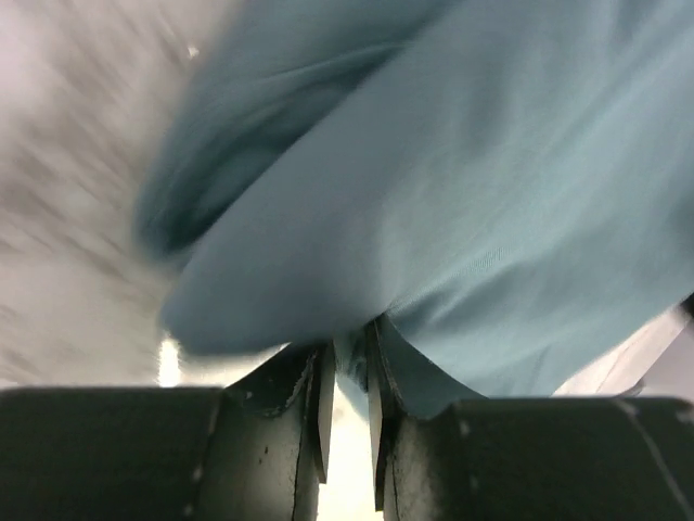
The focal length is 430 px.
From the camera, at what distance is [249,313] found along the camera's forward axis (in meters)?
0.123

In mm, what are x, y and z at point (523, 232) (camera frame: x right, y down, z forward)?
(65, -11, 162)

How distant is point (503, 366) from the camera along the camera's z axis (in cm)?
20.3

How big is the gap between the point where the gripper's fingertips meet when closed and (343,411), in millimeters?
70

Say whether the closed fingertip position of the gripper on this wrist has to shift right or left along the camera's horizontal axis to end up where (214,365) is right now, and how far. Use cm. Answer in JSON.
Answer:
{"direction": "left", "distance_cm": 4.3}

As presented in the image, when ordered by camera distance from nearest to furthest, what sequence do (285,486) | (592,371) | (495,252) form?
(285,486)
(495,252)
(592,371)

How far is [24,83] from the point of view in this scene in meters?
0.074

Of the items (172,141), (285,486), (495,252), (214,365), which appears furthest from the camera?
(495,252)

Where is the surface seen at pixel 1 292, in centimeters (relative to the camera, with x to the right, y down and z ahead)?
(-7.6, 0.7, 9.1)

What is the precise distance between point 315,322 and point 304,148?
4.8 cm

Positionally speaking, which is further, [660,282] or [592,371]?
[592,371]

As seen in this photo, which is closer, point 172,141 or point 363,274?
point 172,141

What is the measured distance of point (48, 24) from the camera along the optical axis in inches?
2.81

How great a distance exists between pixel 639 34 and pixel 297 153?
0.393 ft

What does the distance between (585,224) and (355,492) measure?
205mm

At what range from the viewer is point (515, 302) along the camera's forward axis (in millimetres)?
181

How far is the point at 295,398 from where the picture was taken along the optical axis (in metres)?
0.071

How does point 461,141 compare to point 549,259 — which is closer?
point 461,141

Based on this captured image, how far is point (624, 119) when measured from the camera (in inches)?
6.16

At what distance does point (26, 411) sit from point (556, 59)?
0.148 m

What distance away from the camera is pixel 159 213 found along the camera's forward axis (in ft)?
0.327

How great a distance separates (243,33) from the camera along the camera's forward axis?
0.288ft

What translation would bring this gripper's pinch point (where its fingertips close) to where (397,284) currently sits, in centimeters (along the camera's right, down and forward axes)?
(1.7, -1.1, -0.6)

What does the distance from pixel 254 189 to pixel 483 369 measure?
0.460 feet

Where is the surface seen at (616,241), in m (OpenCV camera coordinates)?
(0.120, -0.009, 0.192)

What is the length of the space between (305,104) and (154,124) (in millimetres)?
36

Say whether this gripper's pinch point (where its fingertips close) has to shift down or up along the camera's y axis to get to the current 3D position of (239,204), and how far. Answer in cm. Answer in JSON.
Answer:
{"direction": "up", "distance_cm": 3.3}
